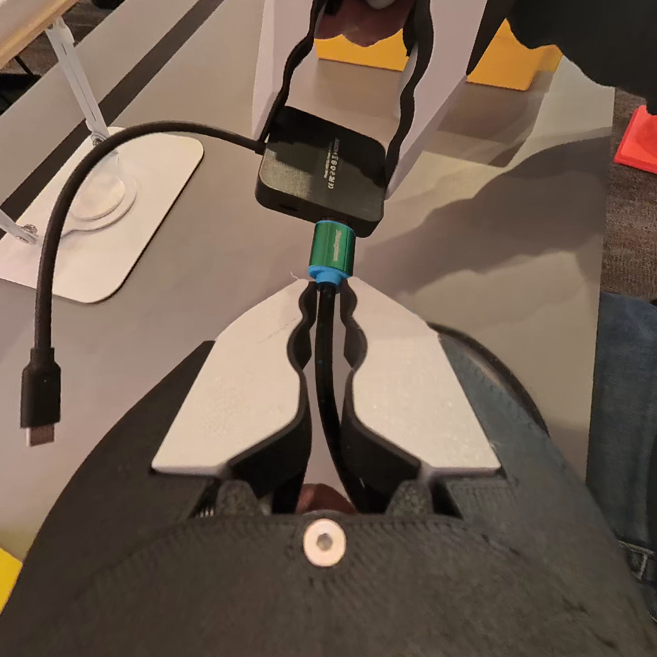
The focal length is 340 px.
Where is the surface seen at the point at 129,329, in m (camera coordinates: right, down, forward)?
(-0.180, -0.001, 0.307)

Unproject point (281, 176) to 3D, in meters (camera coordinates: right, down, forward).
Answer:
(-0.022, -0.071, 0.151)

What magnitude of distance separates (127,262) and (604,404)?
1.447ft

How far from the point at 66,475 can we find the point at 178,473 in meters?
0.277

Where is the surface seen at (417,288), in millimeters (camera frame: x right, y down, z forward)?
(77, -37, 291)

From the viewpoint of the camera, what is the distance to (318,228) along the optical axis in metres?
0.145

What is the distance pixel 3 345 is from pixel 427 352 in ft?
1.303

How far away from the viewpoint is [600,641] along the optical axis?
4.3cm

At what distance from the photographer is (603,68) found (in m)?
0.229

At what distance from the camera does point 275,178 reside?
0.150m

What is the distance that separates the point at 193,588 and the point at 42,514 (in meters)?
0.301

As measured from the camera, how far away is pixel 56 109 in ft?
1.479

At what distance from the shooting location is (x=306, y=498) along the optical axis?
0.240 meters

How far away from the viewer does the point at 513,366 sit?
258 mm

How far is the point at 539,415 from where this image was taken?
24.3 centimetres

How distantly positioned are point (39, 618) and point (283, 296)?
0.278ft

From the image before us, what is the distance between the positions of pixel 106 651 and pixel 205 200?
377 mm

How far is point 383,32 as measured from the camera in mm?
194
